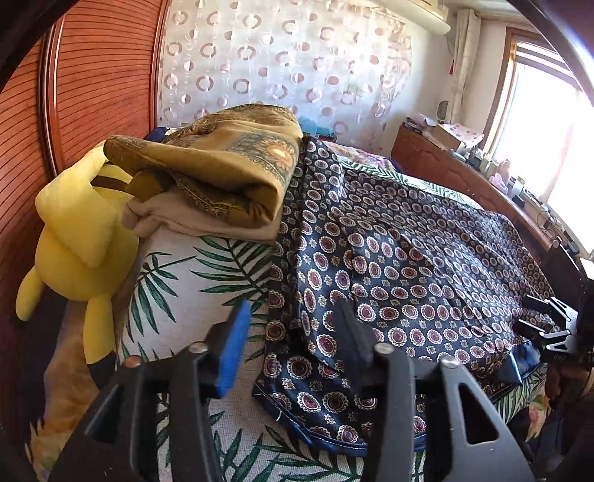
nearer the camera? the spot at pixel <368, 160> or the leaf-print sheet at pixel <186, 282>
The leaf-print sheet at pixel <186, 282>, it seems.
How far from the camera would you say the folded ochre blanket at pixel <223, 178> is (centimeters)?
It's roughly 15.5 centimeters from the lens.
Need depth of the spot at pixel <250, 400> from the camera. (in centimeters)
10.6 centimeters from the camera.
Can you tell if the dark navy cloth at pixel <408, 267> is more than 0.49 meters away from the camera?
No
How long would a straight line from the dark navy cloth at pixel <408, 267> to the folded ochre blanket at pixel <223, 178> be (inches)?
About 7.2 inches.
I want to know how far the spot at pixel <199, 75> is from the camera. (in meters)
Maybe 1.370 meters.
